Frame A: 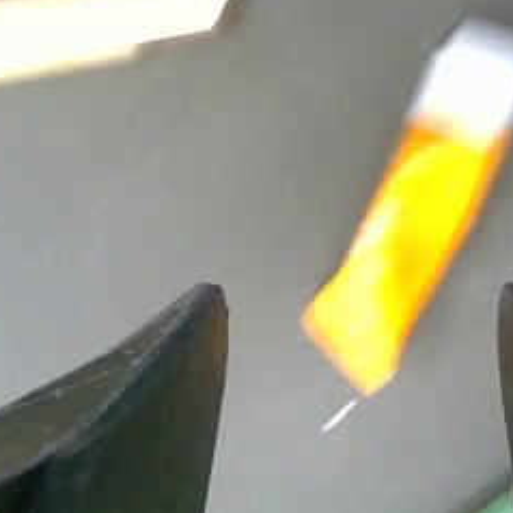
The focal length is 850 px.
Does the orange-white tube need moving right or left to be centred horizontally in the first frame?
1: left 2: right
1
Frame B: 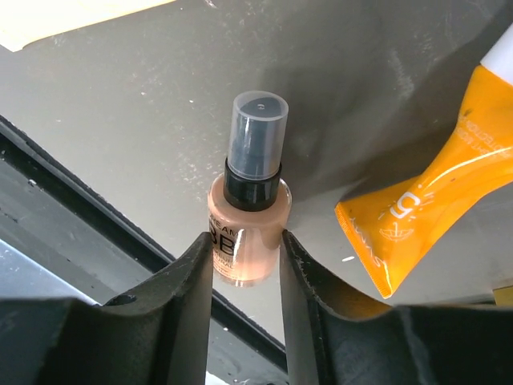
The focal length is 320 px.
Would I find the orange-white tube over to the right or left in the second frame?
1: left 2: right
2
